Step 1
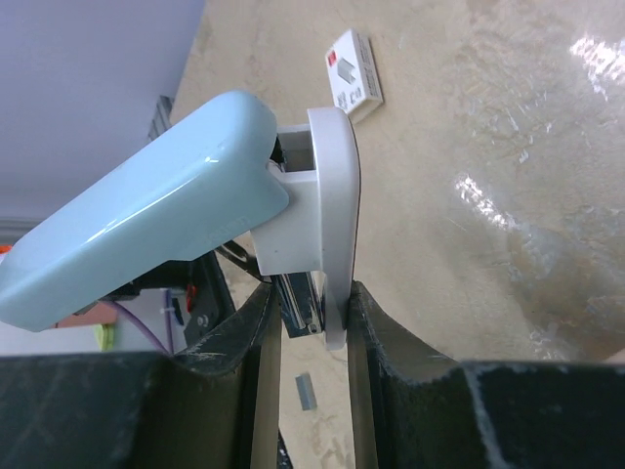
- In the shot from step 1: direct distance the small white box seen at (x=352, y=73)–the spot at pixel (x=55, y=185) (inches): 23.9
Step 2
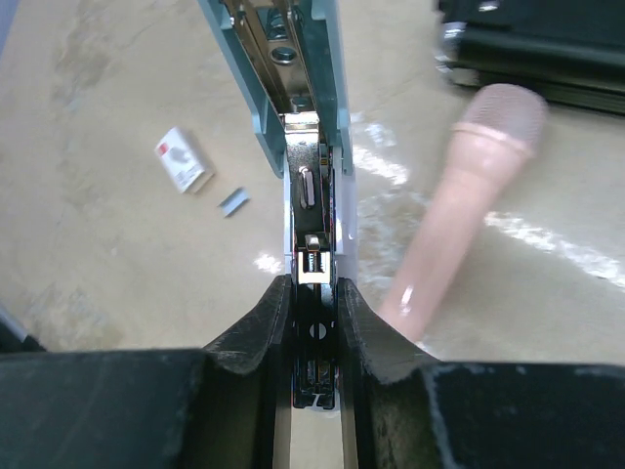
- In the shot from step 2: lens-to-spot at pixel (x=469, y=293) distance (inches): 10.2
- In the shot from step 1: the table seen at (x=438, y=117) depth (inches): 8.6
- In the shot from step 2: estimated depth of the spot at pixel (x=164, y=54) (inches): 14.4
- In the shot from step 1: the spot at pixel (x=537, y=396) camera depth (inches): 1.2
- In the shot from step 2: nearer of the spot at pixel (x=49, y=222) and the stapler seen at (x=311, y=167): stapler seen at (x=311, y=167)
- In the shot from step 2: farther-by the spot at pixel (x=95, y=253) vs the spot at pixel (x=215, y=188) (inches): 2.1
